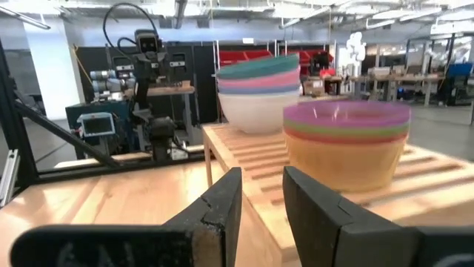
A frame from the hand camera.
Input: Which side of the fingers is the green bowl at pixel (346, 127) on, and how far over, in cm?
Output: Right 7.9 centimeters
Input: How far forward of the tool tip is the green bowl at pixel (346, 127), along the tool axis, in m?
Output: 0.091 meters
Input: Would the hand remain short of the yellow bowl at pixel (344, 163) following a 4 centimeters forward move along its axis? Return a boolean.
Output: True
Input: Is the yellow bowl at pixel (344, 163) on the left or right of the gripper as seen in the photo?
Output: Right
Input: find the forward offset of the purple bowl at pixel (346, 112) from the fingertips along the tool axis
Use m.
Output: 0.169 meters
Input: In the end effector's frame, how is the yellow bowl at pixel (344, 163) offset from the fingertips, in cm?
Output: Right 8.2 centimeters, down 4.1 centimeters, forward 9.0 centimeters
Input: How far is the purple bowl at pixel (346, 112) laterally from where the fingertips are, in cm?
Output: Right 11.3 centimeters
